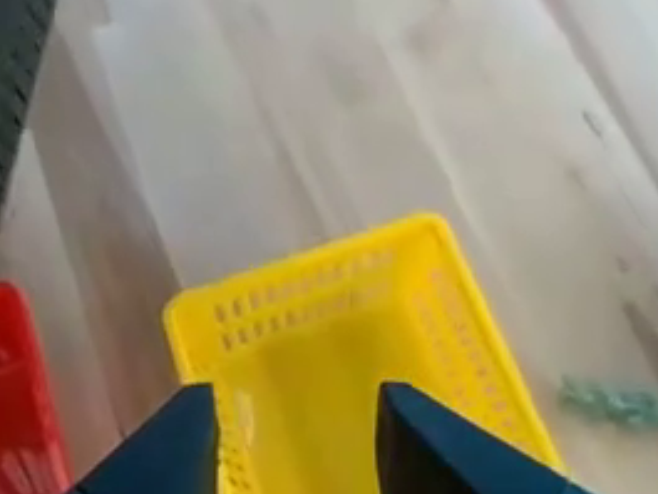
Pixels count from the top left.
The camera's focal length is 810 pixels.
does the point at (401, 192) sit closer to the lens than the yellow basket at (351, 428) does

no

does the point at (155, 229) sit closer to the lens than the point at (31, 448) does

no

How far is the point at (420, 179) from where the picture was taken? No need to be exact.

16 inches

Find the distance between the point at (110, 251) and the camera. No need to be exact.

15 inches

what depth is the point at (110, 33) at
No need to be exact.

17 inches

